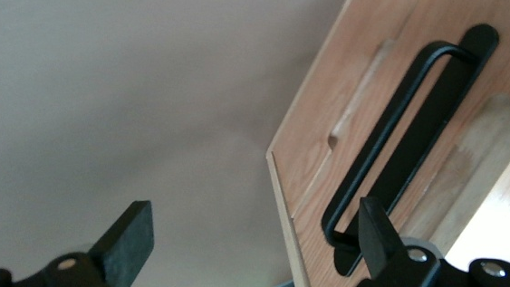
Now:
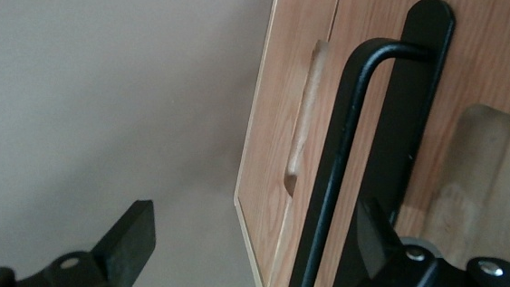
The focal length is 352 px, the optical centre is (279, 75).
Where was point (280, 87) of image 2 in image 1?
[338, 69]
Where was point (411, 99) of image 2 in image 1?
[455, 85]
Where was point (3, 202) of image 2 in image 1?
[96, 101]
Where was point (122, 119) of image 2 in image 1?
[202, 62]
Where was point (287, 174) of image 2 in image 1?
[330, 134]
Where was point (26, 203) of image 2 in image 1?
[112, 107]
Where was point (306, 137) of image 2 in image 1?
[356, 107]
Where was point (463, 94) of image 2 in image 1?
[491, 87]
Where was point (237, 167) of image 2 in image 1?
[277, 127]
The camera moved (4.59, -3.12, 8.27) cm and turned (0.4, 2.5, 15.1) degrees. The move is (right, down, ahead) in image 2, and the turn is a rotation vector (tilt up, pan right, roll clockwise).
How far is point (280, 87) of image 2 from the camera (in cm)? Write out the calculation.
Same point in image 1: (338, 69)
Lens distortion: small
With the camera's turn undone = (338, 69) rotated by (-0.4, -2.5, -15.1) degrees = (319, 58)
Parallax in x = 319 - 280 = 39 px
Pixels from centre = 319 - 279 = 40 px
Depth = (focal length × move right - pixels from centre × move ahead) / parallax = (352 × 4.59 - 40 × 8.27) / 39 = (1615.68 - 330.8) / 39 = 1284.88 / 39 = 32.9 cm
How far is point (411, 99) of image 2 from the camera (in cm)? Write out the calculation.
Same point in image 1: (455, 85)
Lens distortion: small
With the camera's turn undone = (455, 85) rotated by (-0.4, -2.5, -15.1) degrees = (433, 44)
Parallax in y = 44 - 99 = -55 px
Pixels from centre = 44 - 75 = -31 px
Depth = (focal length × move down - pixels from centre × move ahead) / parallax = (352 × (-3.12) - (-31) × 8.27) / (-55) = (-1098.24 - (-256.37)) / (-55) = -841.87 / (-55) = 15.3 cm
